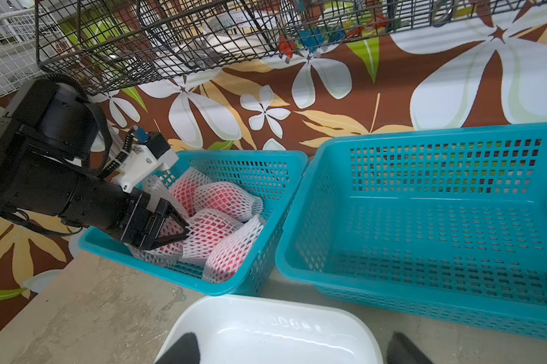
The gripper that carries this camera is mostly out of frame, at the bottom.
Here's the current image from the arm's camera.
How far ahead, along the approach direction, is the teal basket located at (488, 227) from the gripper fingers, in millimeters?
246 mm forward.
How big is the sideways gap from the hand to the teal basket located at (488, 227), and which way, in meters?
That's 0.278 m right.
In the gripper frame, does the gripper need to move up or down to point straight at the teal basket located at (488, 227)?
Go down.
